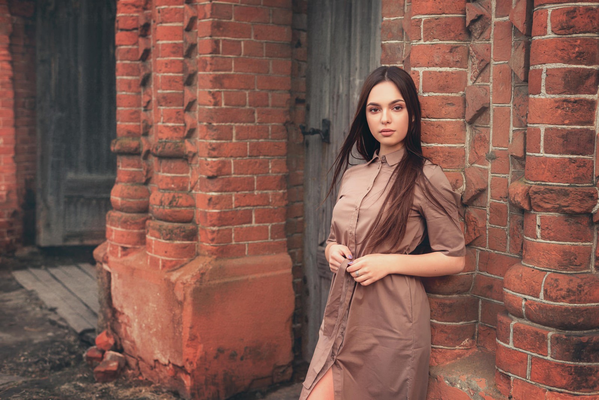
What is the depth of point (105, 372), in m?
3.996
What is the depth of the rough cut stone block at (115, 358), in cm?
412.1
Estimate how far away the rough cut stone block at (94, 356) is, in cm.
423.8
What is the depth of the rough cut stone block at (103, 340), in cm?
429.7
